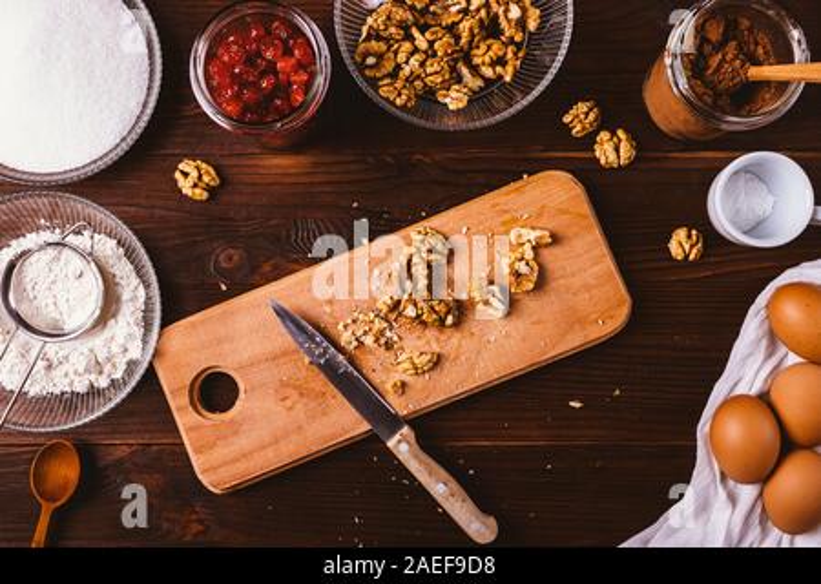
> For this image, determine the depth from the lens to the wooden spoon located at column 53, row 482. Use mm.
832 millimetres.
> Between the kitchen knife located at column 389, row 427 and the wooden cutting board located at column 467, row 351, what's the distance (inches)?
2.8 inches.
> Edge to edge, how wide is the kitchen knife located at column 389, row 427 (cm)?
1.9 centimetres.
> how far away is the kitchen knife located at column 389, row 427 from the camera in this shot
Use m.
0.820 metres.
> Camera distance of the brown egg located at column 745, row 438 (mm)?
788 millimetres.
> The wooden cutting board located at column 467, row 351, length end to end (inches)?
12.1 inches.
